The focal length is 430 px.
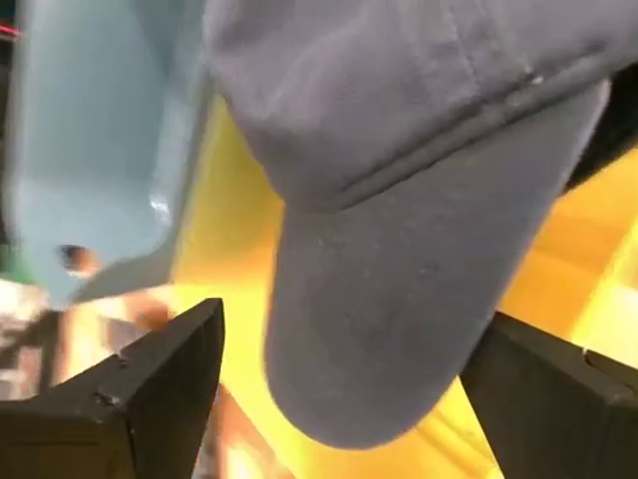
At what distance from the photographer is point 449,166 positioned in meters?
0.085

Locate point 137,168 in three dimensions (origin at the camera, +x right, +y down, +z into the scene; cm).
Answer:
(-18.0, -7.0, 41.7)

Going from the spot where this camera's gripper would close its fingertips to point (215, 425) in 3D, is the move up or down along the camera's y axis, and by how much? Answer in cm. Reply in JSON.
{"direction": "down", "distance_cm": 12.6}

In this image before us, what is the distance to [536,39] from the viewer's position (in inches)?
2.80

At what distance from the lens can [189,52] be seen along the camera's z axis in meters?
0.370

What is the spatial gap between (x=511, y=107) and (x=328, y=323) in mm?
63

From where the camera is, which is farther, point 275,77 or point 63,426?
point 275,77

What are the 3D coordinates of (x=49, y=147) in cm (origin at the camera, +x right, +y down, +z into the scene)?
(-23.6, -8.1, 36.5)

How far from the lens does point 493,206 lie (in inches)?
3.23

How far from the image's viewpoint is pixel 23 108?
34.3cm

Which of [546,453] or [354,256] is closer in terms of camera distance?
[546,453]

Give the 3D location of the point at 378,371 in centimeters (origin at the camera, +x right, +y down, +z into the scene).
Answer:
(1.4, 3.1, 10.2)

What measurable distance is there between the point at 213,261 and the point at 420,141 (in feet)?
0.626

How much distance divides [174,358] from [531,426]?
63 millimetres

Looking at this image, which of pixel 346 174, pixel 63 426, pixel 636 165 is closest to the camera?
pixel 63 426

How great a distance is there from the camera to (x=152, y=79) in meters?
0.391

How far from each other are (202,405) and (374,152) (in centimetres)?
6.3

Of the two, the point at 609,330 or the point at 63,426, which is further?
the point at 609,330

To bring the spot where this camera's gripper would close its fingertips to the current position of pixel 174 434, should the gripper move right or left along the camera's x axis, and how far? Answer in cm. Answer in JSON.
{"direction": "left", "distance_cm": 3.1}

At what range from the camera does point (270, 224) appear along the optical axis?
0.274m

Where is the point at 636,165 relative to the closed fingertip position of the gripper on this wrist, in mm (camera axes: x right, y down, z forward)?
(102, -44, 41)

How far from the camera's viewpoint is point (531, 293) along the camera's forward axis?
17.3cm

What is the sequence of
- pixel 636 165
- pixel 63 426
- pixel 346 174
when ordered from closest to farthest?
pixel 63 426
pixel 346 174
pixel 636 165

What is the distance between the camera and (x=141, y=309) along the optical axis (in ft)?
1.423

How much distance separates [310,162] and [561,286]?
119mm

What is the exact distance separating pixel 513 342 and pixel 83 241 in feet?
1.081

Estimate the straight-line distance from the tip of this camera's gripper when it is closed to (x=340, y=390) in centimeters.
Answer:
2.0
